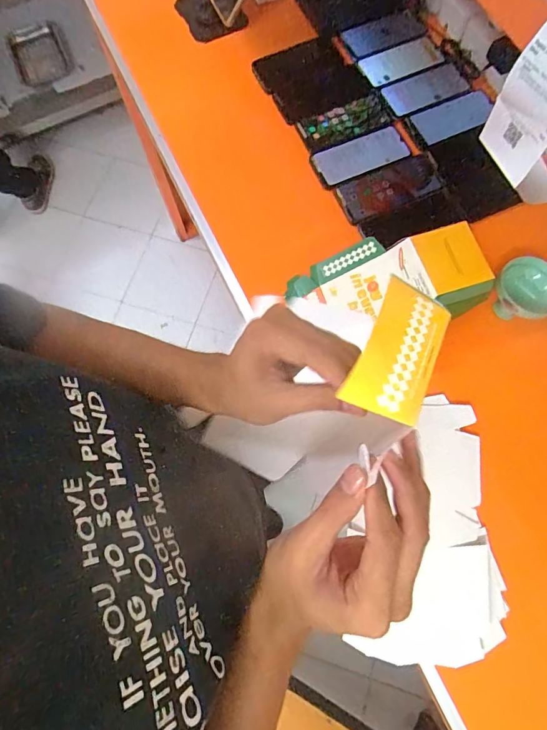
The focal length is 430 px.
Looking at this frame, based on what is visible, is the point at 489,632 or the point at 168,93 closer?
the point at 489,632

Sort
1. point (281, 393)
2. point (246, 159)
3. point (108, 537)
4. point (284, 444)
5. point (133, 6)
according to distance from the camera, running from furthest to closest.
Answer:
point (246, 159) → point (133, 6) → point (284, 444) → point (281, 393) → point (108, 537)

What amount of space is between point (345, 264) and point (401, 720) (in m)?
1.416

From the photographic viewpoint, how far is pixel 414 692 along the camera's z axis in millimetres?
1303

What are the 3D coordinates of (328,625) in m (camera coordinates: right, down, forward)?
(0.031, 0.147, 0.242)

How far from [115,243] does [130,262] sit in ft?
0.320

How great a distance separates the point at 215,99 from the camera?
1112 millimetres

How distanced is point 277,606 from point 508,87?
509 millimetres

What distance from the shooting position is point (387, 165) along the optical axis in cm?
72.0

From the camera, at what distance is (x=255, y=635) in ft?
0.900

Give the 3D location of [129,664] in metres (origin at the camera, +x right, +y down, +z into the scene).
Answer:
(-0.068, 0.141, 0.202)

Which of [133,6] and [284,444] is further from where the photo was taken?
[133,6]

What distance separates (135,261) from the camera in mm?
1811

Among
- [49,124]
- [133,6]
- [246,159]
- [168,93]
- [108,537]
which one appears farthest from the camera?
[49,124]

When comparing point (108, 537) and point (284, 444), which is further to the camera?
point (284, 444)

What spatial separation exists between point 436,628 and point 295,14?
1.108 m

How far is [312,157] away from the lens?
72.9 cm

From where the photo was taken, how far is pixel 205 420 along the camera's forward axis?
41.2 centimetres

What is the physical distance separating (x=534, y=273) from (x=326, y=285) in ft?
1.008

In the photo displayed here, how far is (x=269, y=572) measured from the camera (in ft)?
0.865

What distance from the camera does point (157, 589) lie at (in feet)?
0.788

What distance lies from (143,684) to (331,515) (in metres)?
0.121

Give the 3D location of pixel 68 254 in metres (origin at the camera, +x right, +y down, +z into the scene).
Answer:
(-0.884, -0.475, 1.844)
